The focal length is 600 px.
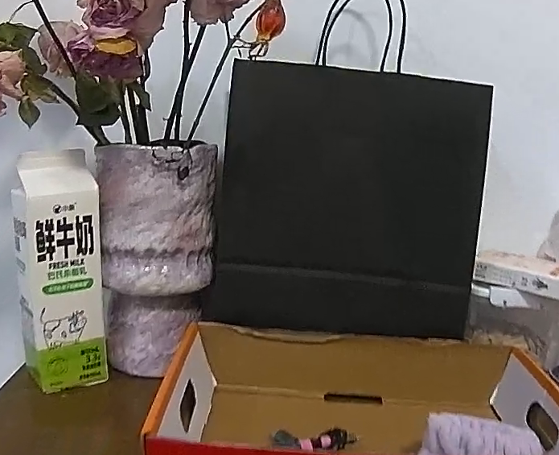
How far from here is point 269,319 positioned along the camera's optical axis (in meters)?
0.59

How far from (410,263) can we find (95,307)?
0.31 metres

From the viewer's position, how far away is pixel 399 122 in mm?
560

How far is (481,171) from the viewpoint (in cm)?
55.3

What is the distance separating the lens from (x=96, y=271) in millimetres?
564

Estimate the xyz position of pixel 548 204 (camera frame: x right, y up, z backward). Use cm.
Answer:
(32.3, 3.8, -67.9)

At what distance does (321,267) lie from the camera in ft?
1.91

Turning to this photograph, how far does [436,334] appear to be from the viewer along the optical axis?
583 mm

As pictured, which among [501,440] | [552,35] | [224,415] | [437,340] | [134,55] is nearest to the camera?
[501,440]

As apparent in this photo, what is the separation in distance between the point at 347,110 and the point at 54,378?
1.260 ft

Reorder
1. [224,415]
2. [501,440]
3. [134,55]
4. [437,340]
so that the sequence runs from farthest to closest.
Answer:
[437,340], [224,415], [134,55], [501,440]

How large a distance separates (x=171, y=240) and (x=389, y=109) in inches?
9.51

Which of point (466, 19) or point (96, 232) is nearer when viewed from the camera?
point (96, 232)

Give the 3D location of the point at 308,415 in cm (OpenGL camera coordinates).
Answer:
(2.7, -17.5, -54.1)

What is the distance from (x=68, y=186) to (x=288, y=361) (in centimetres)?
27.1

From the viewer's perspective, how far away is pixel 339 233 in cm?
57.8

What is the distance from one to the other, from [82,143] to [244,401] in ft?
1.16

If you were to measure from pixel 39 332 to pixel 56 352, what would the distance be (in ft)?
0.09

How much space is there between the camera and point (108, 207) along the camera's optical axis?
1.867 ft

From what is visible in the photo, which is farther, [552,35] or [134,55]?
[552,35]

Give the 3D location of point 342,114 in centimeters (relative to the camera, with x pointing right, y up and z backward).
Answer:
(5.9, 10.8, -56.5)

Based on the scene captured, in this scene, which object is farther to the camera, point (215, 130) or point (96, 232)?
point (215, 130)

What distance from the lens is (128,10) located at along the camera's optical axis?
449 mm
